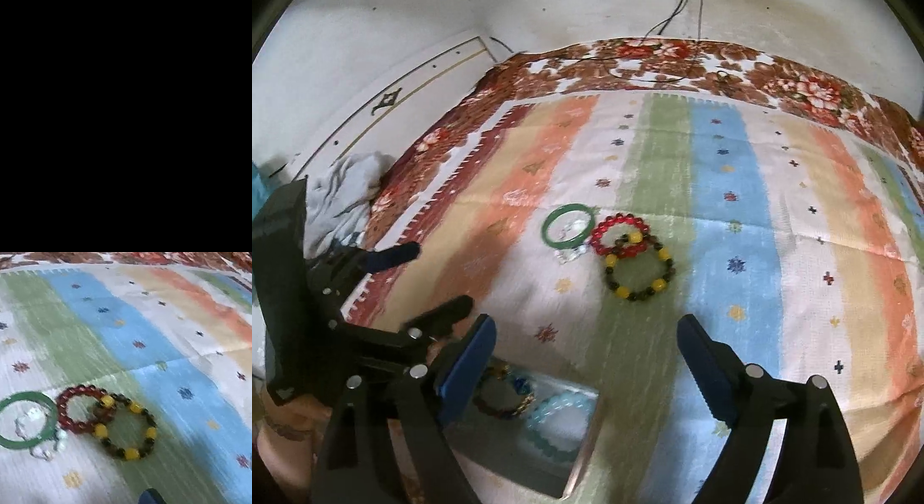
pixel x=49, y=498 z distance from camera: 22 cm.
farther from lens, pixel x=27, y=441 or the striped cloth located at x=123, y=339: The striped cloth located at x=123, y=339.
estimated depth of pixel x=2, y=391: 30 cm.
